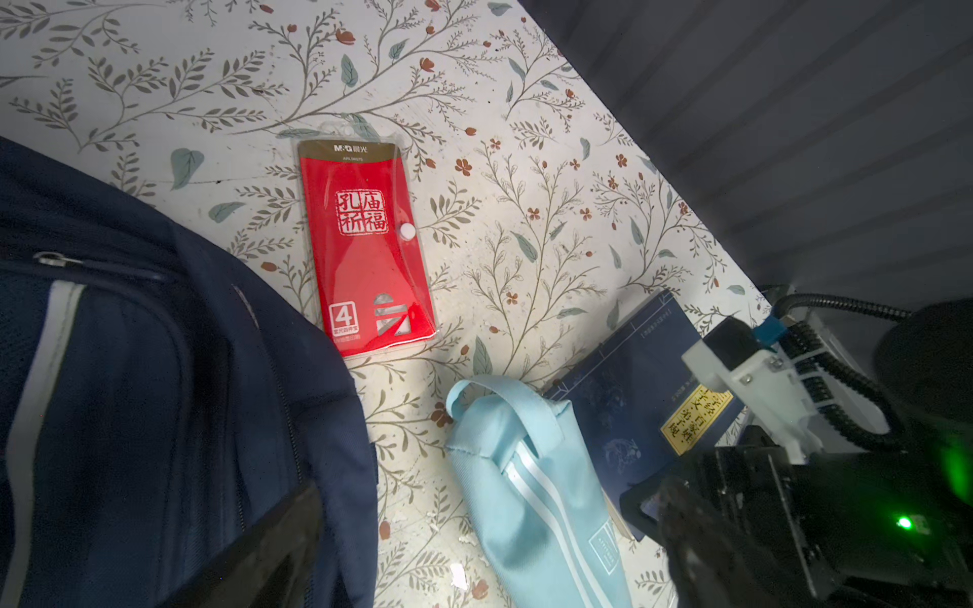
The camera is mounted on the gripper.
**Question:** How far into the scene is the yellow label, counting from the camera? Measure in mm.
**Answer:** 335

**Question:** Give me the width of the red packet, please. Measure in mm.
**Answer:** 76

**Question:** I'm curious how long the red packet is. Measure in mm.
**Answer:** 161

